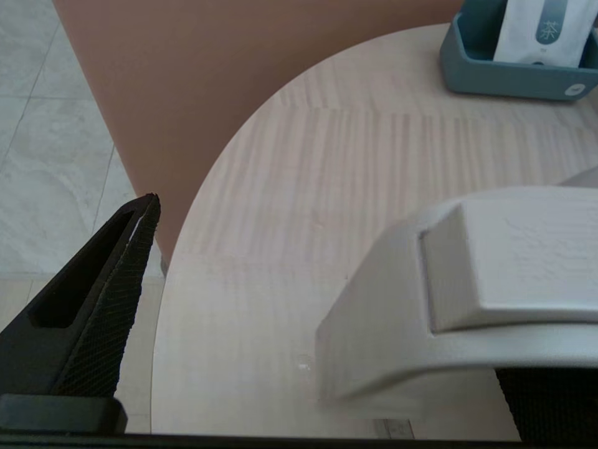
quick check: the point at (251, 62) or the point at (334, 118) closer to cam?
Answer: The point at (334, 118).
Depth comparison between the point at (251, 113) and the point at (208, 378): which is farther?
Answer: The point at (251, 113).
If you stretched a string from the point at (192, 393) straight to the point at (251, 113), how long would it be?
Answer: About 379 mm.
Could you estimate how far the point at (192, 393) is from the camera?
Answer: About 212 mm.
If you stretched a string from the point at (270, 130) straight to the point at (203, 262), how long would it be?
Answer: About 119 mm.
